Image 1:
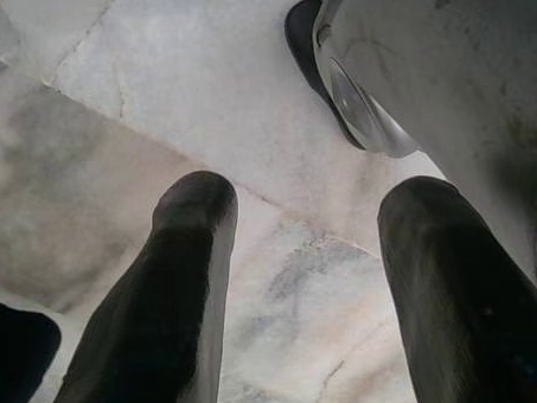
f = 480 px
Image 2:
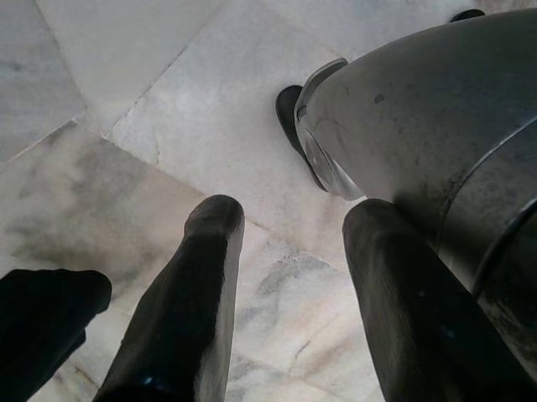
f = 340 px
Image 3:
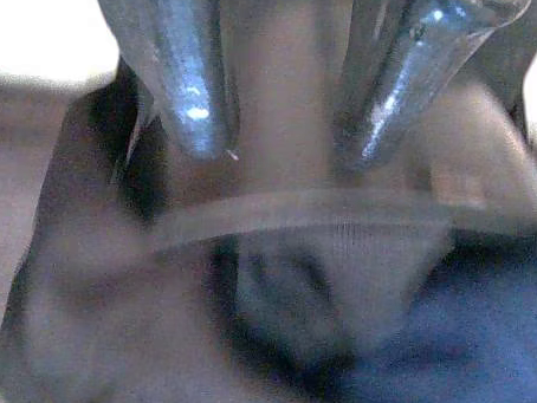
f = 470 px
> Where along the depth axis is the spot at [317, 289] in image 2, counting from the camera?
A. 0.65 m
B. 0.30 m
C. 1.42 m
A. 0.65 m
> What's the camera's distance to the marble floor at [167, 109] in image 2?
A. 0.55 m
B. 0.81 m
A. 0.55 m
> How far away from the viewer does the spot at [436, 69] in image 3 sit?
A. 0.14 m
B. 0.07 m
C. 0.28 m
B. 0.07 m
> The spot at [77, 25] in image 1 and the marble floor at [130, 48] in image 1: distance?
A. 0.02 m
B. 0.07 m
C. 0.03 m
B. 0.07 m
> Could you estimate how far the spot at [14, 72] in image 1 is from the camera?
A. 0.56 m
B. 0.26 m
A. 0.56 m
